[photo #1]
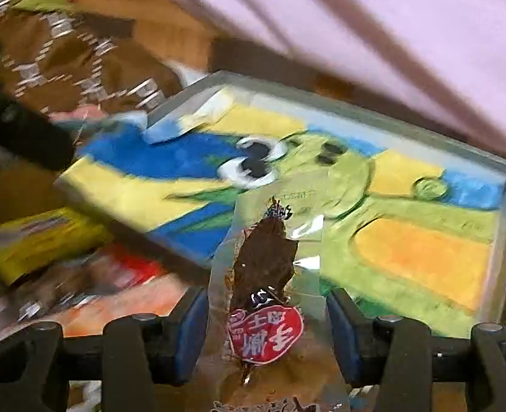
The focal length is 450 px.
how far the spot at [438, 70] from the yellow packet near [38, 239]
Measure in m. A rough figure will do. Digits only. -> 0.39
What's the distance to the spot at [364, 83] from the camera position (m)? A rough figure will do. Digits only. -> 0.47
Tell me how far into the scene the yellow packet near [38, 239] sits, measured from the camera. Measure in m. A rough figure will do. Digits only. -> 0.30
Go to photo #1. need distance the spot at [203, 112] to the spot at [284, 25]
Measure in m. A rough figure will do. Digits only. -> 0.13
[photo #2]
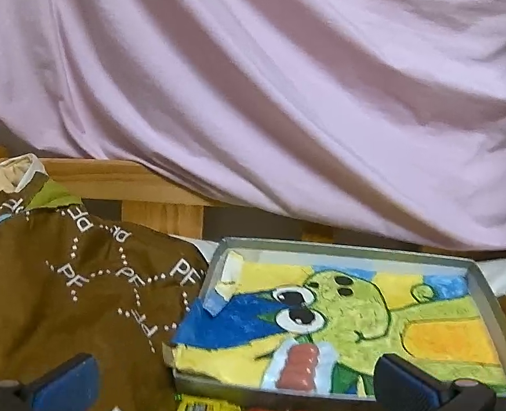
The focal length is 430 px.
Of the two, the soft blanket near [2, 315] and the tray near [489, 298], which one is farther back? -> tray
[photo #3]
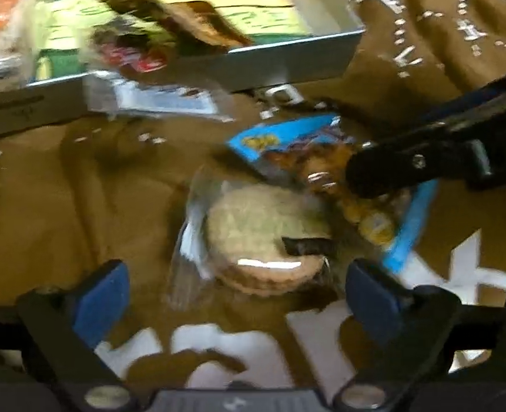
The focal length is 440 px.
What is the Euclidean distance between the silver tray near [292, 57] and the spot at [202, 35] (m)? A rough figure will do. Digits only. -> 0.07
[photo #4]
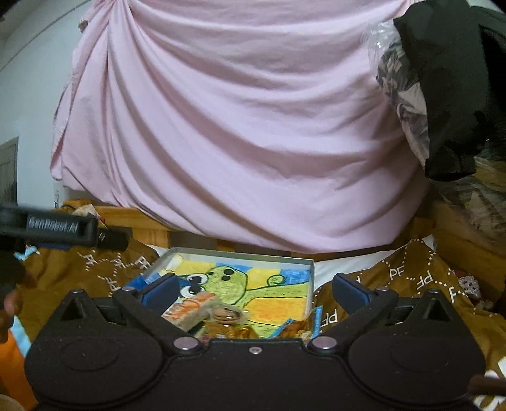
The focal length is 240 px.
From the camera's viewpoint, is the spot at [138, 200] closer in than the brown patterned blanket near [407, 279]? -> Nope.
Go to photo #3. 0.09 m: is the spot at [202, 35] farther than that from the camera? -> Yep.
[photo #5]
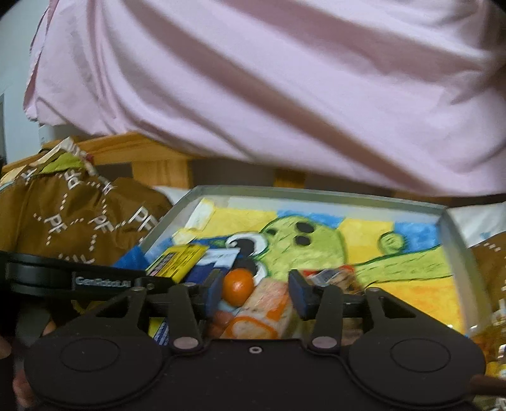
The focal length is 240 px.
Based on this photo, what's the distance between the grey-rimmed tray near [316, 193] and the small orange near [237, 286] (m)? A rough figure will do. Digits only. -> 0.16
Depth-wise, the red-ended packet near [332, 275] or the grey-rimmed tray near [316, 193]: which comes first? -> red-ended packet
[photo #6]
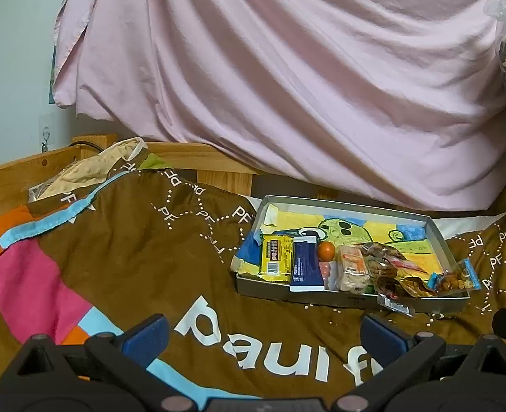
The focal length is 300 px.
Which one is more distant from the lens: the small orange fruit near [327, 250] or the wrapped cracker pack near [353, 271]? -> small orange fruit
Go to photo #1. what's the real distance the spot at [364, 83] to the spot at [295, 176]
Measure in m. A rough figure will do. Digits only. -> 0.14
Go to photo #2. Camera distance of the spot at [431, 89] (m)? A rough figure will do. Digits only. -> 0.57
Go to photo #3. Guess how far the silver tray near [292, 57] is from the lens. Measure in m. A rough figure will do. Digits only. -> 0.21
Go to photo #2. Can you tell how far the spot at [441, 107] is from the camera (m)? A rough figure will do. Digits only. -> 0.59
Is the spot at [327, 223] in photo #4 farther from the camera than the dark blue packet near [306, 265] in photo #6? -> Yep.
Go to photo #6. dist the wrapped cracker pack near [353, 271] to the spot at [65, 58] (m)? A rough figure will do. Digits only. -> 0.71
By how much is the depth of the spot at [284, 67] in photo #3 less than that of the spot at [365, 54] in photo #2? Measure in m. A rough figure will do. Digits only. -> 0.34
